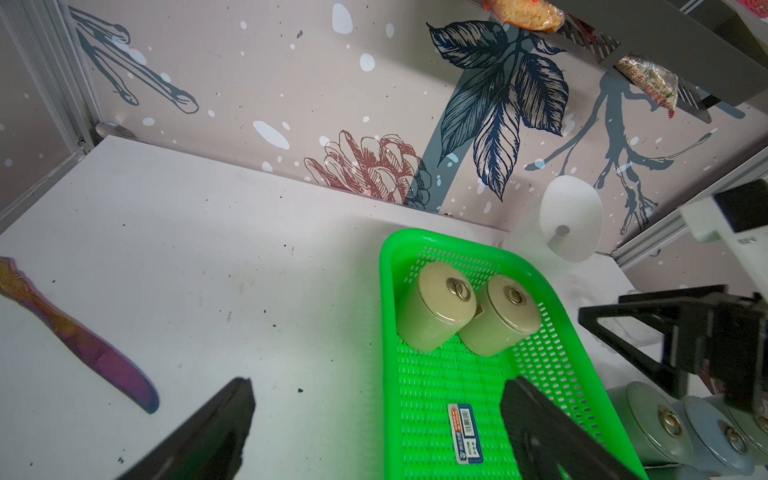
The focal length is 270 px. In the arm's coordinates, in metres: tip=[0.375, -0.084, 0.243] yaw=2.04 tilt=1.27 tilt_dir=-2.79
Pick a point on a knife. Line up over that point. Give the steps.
Knife: at (82, 345)
Going straight down, the gripper lands at: (296, 467)
Gap right in the image ≈ -0.213 m
Gap up in the image ≈ 0.078 m
Image right, in the arm's axes = (cos(yaw), sin(yaw)) = (cos(2.04), sin(2.04)) = (-0.452, 0.892)
Image up, in the arm's axes = (-sin(yaw), cos(yaw)) = (-0.892, -0.452)
Move = gap right · image right + gap up · image up = -0.213 · (-0.452, 0.892) + 0.078 · (-0.892, -0.452) = (0.027, -0.225) m
Goal = tip + move = (0.375, -0.084) + (0.027, -0.225) = (0.402, -0.309) m
Distance to move = √(0.027² + (-0.225)²) = 0.227 m
Lined up already (within 0.02 m)? 0.227 ≥ 0.02, so no
